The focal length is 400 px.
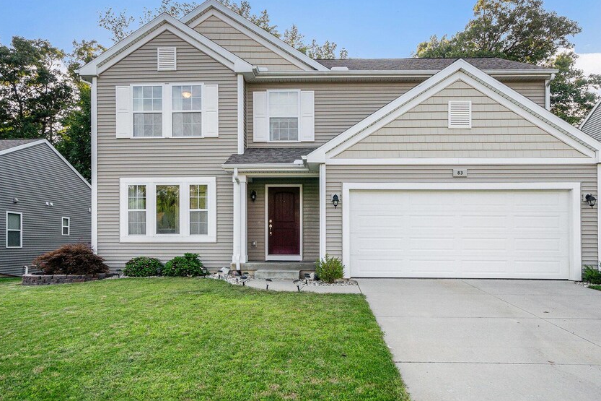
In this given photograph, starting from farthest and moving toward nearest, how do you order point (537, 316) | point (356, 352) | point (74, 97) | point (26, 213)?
1. point (74, 97)
2. point (26, 213)
3. point (537, 316)
4. point (356, 352)

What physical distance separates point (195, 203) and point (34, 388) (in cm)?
741

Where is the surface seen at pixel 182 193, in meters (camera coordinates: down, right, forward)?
(-0.18, -3.12, 10.72)

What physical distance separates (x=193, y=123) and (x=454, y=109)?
21.8 feet

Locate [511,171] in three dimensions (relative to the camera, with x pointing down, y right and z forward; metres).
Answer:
(-0.65, 4.76, 8.87)

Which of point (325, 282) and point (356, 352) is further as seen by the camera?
point (325, 282)

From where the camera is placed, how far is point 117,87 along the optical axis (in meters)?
10.9

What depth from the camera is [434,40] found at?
27038mm

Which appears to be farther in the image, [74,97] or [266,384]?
[74,97]

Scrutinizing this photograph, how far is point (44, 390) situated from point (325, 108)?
31.0 feet

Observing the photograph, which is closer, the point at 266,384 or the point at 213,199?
the point at 266,384

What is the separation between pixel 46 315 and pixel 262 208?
20.1 ft

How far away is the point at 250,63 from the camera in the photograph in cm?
1171

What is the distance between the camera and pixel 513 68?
1147 centimetres

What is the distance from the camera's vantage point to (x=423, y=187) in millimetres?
9026

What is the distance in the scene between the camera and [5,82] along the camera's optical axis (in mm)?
26558

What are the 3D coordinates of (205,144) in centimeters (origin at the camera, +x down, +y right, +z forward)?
(-151, -254, 1075)

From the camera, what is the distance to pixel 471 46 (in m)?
25.6

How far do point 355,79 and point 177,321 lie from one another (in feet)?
27.6

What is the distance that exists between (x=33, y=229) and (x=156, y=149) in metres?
8.59

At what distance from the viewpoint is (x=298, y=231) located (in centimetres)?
1127

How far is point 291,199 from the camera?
11.3 metres

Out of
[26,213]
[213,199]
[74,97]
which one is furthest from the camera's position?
[74,97]
